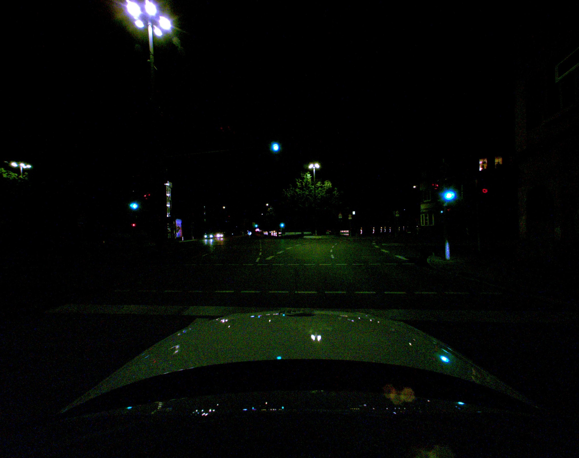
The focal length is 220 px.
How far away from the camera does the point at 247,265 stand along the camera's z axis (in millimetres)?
9503

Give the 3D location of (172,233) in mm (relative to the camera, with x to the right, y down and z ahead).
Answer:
(-20722, 943, 37120)

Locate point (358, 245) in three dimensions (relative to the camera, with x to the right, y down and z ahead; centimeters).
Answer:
(551, 145, 1835)

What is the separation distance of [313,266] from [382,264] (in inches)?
112

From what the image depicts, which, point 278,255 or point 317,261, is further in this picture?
point 278,255

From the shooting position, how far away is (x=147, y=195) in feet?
196

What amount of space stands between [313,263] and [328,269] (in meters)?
1.80

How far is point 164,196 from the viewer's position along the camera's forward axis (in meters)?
66.0

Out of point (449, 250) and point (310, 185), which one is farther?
point (310, 185)

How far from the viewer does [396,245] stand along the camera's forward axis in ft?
56.1

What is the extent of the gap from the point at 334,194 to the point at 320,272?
36.7 metres

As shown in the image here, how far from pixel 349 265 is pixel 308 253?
15.4ft

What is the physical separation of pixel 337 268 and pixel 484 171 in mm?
27659

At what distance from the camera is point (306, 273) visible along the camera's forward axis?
7.49 metres

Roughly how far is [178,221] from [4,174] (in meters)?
21.1

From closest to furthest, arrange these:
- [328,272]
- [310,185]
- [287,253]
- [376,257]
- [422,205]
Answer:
[328,272] → [376,257] → [287,253] → [422,205] → [310,185]

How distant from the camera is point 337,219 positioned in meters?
42.8

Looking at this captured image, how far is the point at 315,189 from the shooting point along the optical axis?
151ft

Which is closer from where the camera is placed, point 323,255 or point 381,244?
point 323,255

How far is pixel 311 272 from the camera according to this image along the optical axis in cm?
782

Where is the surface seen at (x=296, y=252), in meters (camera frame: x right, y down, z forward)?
(0.18, 1.64, 14.33)

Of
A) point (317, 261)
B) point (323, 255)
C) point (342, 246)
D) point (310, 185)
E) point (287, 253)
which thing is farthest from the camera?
point (310, 185)

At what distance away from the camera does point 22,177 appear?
29644mm
